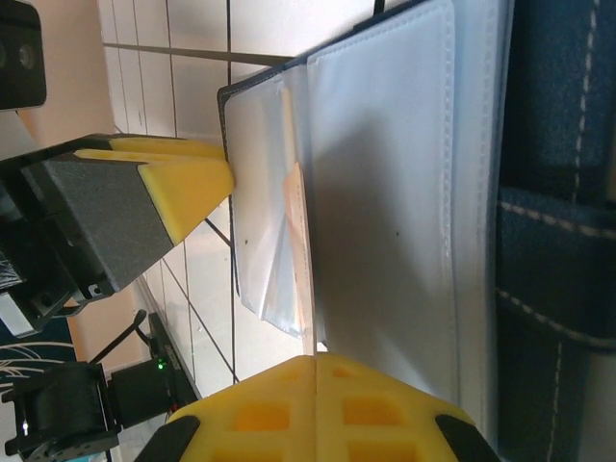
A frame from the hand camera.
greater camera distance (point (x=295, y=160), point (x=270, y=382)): point (x=295, y=160)
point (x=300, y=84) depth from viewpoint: 123 mm
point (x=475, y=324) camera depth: 80 mm
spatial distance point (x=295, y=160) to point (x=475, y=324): 78 mm
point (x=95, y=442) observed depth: 368 mm
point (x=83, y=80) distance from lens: 523 mm
